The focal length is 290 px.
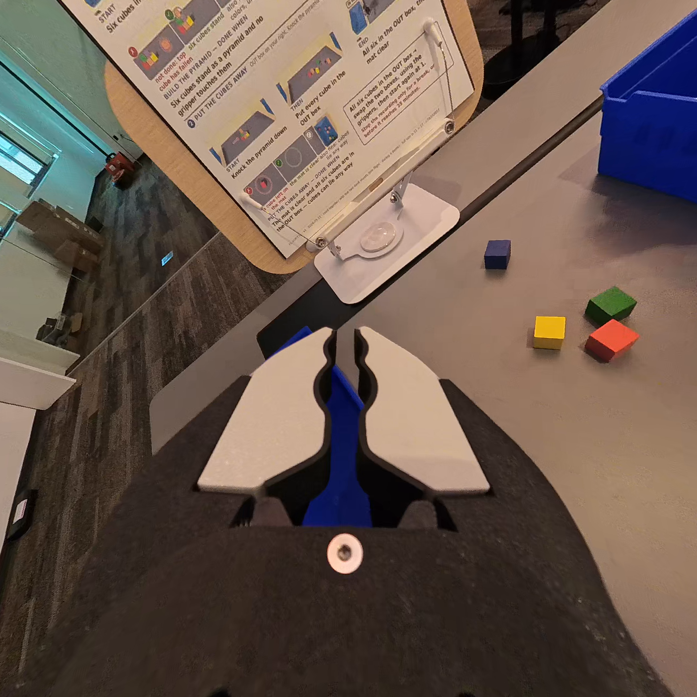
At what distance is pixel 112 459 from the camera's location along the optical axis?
1.81 m

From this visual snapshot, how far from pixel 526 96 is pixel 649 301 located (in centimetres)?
42.9

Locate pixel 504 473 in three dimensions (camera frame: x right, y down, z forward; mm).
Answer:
(36, 29, 67)

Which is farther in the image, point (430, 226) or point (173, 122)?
point (430, 226)

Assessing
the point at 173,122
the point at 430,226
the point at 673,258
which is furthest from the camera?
the point at 430,226

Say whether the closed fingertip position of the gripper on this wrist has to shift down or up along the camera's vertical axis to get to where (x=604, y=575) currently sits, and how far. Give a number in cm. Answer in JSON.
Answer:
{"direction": "down", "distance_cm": 18.2}

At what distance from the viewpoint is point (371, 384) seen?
0.09m

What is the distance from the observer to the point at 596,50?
0.47m

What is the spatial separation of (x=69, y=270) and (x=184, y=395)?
516.9cm

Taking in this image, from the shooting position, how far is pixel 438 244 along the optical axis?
44.3 cm

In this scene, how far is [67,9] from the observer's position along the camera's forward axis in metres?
0.23

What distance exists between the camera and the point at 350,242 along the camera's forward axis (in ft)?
1.71

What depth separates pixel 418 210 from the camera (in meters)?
0.48

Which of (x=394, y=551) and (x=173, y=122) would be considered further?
(x=173, y=122)

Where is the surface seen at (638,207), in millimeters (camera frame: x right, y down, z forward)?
(329, -160, 332)

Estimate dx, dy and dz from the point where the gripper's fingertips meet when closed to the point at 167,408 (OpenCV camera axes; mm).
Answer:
(-345, 123, 415)

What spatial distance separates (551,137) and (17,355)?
375.3 cm

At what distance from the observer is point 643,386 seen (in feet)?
0.86

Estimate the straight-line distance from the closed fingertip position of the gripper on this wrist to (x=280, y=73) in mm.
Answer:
291

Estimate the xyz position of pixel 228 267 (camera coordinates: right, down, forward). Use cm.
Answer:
(-90.8, -61.2, 220.6)

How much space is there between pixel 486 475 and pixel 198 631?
5.9 centimetres

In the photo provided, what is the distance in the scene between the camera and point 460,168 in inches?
19.22

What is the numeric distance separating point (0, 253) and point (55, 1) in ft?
11.82

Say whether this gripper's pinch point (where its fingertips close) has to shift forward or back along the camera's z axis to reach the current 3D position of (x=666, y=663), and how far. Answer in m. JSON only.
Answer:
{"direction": "forward", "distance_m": 0.051}

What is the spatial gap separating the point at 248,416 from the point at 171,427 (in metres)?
0.55

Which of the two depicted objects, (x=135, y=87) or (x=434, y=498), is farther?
(x=135, y=87)

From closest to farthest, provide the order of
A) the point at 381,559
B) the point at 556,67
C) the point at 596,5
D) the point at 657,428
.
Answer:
the point at 381,559 < the point at 657,428 < the point at 556,67 < the point at 596,5
